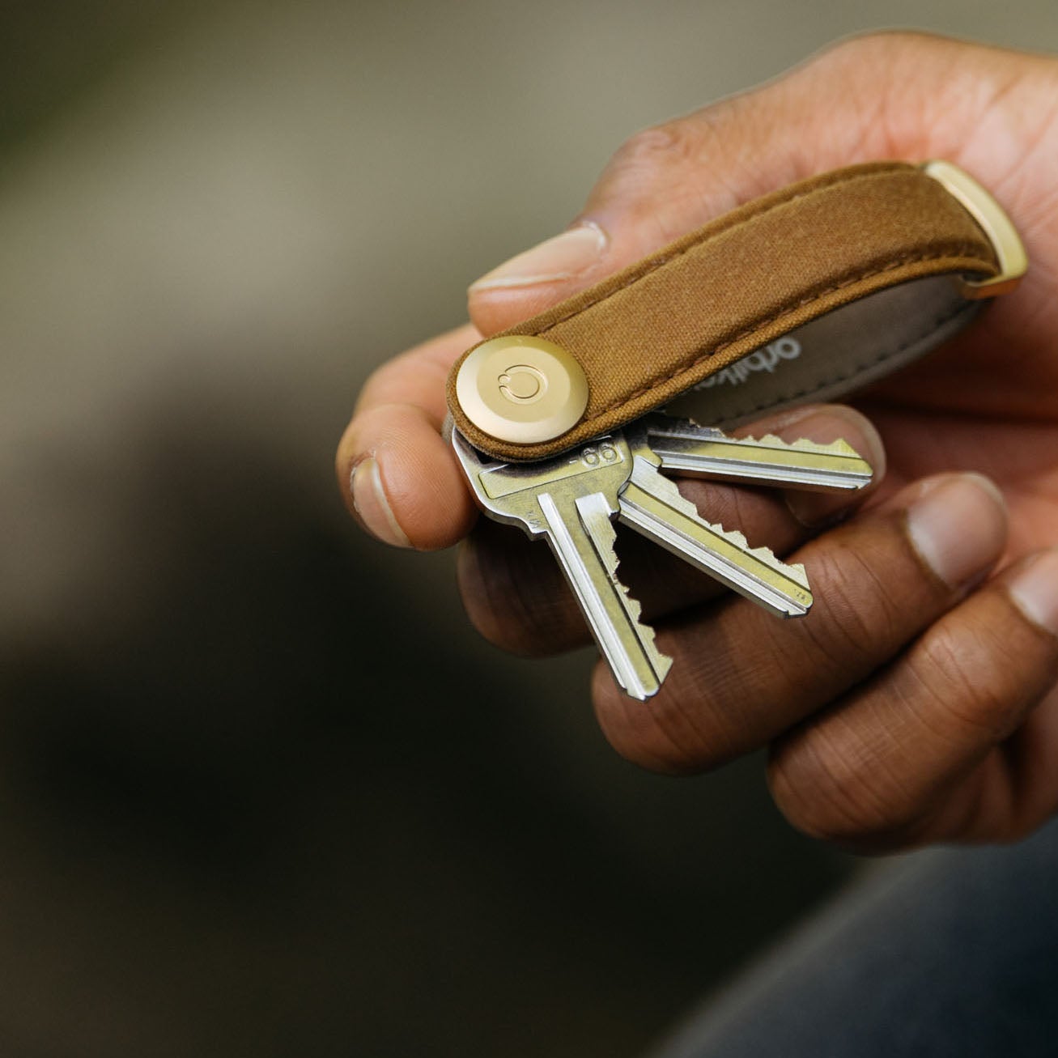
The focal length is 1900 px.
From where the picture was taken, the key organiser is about 0.241 m away.
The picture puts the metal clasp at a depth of 0.268 m.
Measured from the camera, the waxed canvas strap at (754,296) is 0.244 m away.
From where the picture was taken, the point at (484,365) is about 0.235 m away.
